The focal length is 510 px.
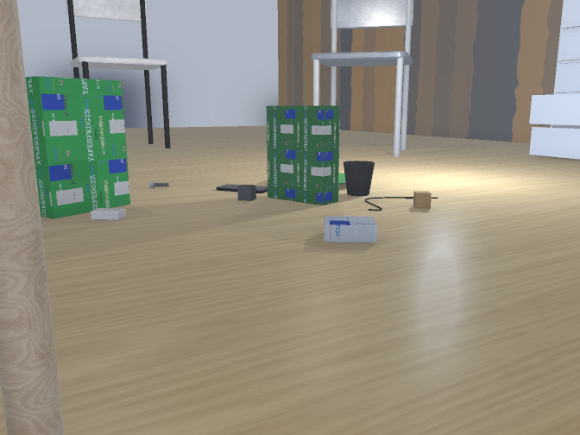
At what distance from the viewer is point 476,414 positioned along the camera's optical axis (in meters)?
0.370

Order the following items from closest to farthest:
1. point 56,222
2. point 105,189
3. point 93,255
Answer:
point 93,255, point 56,222, point 105,189

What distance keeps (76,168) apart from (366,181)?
2.183 ft

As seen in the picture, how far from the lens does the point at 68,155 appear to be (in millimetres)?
1045

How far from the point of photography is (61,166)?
3.395 ft

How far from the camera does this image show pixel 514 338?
490 millimetres

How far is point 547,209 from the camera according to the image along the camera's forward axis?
3.649ft

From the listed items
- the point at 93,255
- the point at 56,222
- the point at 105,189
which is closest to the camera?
the point at 93,255

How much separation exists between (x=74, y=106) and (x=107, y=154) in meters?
0.123

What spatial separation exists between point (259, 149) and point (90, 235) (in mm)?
1834

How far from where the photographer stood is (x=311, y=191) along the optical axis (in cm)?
117.6

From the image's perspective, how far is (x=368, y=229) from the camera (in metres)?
0.838

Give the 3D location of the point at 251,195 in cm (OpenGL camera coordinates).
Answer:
(-9.1, 5.3, -122.1)

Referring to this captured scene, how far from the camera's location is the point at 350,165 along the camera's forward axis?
1.264 m

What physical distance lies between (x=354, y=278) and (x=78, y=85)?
72.4 cm

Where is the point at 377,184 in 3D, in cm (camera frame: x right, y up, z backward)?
(25.6, 9.7, -148.2)

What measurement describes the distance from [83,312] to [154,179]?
107.4cm

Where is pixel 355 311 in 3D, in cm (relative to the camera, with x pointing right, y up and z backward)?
(7.2, -10.3, -56.1)

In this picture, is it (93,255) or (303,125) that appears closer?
(93,255)

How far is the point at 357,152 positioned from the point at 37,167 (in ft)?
5.687

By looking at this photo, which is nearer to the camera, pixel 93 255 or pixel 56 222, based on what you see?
pixel 93 255

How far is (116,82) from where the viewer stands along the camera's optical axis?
1119 millimetres
